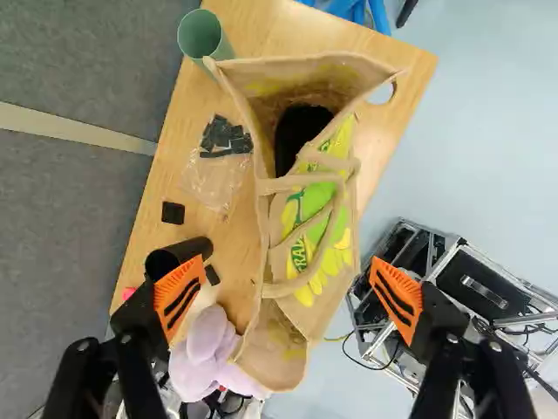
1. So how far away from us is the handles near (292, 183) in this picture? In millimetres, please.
About 253 millimetres from the camera.
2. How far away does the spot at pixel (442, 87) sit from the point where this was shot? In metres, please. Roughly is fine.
Depth: 1.04 metres.
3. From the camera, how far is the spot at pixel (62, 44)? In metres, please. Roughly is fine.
0.34 metres.
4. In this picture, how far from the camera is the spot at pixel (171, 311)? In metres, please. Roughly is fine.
Depth: 0.13 metres.
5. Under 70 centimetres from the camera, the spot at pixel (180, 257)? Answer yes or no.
yes
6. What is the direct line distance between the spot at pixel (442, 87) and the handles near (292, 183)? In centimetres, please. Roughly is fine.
It's about 128 centimetres.
